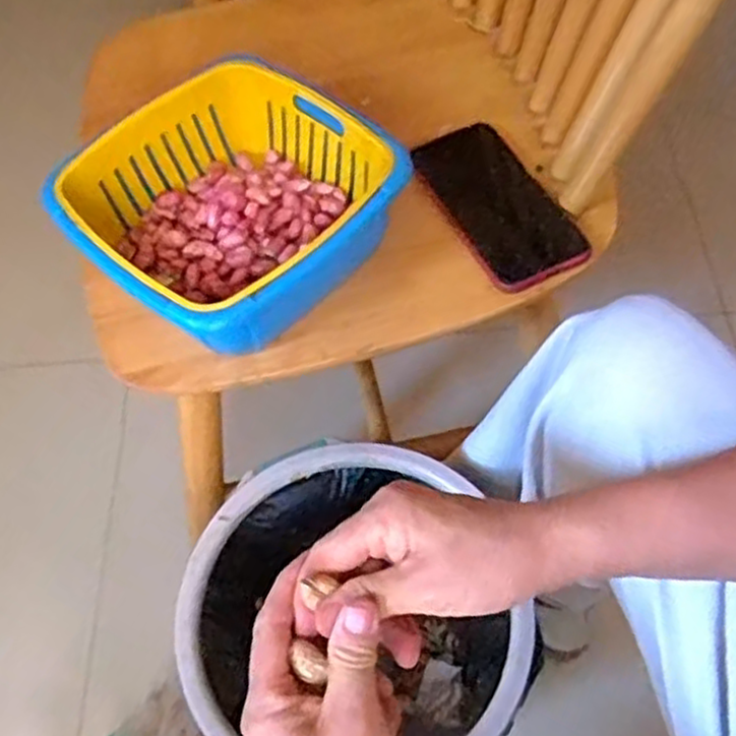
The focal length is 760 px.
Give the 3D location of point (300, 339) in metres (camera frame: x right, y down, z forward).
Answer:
(-0.048, -0.021, 0.540)

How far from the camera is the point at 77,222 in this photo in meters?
0.502

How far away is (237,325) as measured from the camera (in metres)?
0.473

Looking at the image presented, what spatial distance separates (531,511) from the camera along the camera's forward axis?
0.358m

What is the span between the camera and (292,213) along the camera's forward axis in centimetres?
55.7

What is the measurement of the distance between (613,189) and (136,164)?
0.357 m

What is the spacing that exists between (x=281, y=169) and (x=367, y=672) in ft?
1.276

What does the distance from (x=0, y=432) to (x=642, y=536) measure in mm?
881

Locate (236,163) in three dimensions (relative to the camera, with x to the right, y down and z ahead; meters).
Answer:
(-0.108, -0.168, 0.623)

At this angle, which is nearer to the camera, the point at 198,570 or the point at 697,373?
the point at 697,373

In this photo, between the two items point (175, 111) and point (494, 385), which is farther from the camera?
point (494, 385)

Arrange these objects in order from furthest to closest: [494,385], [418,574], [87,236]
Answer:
[494,385] > [87,236] > [418,574]

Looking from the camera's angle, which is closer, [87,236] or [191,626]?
[87,236]

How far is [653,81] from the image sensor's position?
50.1cm

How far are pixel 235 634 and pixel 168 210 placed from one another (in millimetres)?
360

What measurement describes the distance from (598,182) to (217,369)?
0.316 metres

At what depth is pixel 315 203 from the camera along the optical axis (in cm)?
56.5

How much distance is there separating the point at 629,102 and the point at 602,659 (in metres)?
0.541

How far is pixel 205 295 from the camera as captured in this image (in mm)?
531

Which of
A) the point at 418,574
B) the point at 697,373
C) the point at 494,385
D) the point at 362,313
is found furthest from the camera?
the point at 494,385

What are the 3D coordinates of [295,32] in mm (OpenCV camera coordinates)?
(-67, -310, 702)

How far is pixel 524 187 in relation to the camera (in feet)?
1.974

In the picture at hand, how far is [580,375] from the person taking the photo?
0.446 meters
